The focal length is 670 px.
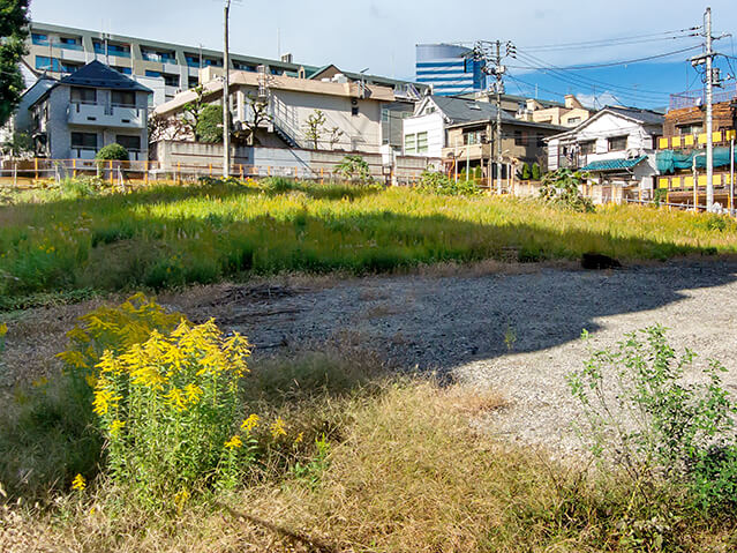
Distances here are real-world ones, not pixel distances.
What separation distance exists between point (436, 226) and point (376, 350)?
8654 millimetres

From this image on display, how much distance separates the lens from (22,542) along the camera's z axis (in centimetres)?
267

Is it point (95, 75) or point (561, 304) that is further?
point (95, 75)

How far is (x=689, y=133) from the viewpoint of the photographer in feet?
126

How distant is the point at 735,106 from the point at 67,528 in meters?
38.9

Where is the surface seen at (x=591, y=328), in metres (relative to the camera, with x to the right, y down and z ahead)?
(2.38, 0.54, 7.10)

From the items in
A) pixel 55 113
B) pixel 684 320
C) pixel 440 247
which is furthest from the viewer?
pixel 55 113

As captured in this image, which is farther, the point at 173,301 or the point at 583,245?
the point at 583,245

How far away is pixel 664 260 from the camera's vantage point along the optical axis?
13.3 meters

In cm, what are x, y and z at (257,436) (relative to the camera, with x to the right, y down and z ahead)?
(-57, 83, 355)

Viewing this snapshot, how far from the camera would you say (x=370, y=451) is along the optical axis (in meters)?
3.35

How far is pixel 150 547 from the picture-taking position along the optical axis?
104 inches

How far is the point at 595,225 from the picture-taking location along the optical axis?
16170 mm

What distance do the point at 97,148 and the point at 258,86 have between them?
9.32 m

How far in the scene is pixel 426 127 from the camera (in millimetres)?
43294

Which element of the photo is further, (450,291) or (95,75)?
(95,75)

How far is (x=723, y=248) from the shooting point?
15.1 m

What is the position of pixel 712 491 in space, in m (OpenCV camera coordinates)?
(1.47, 0.91, 2.85)

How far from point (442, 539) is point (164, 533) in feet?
3.61

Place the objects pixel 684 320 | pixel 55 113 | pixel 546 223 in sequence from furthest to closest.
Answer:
pixel 55 113
pixel 546 223
pixel 684 320

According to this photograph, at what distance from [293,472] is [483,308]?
5.19 metres

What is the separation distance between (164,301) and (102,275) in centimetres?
145

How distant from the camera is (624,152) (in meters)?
40.9
